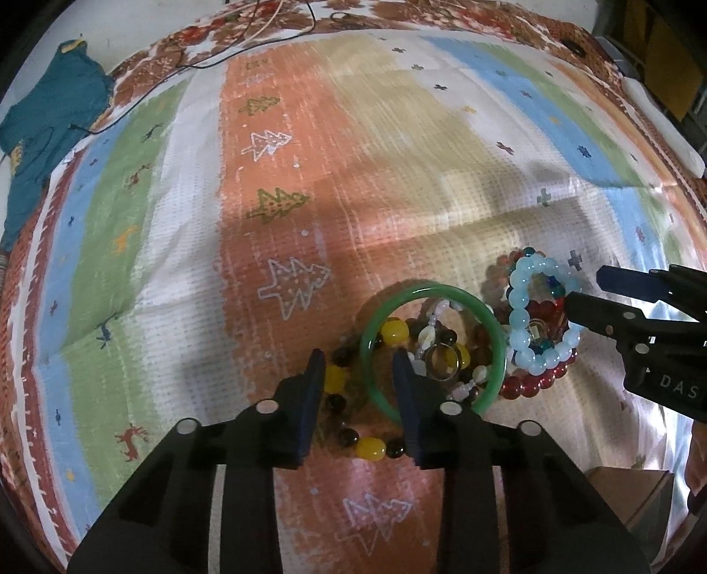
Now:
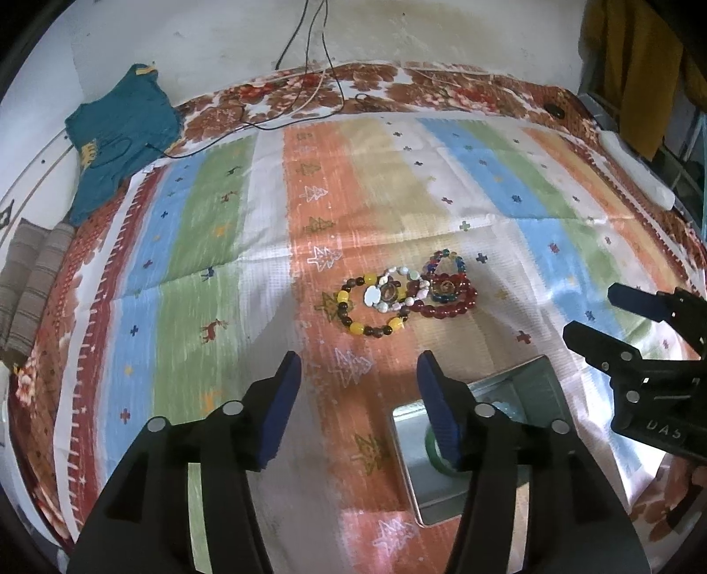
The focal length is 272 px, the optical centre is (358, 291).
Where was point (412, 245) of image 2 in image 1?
[471, 239]
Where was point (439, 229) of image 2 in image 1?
[507, 202]
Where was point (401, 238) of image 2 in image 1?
[445, 223]
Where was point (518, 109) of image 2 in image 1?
[536, 39]
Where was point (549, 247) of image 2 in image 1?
[636, 235]
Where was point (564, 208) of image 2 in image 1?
[629, 171]
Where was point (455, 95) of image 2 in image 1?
[460, 16]
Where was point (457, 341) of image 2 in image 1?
[550, 428]
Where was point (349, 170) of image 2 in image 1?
[329, 98]
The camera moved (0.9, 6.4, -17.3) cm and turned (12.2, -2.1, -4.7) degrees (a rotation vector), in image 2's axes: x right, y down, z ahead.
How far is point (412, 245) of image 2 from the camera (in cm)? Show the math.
Same point in image 1: (471, 239)
Lens distortion: too large to triangulate
Depth by eye ≈ 32.7 cm
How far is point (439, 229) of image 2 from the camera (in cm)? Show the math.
Same point in image 1: (507, 202)
Lens distortion: too large to triangulate
Depth by eye ≈ 34.1 cm
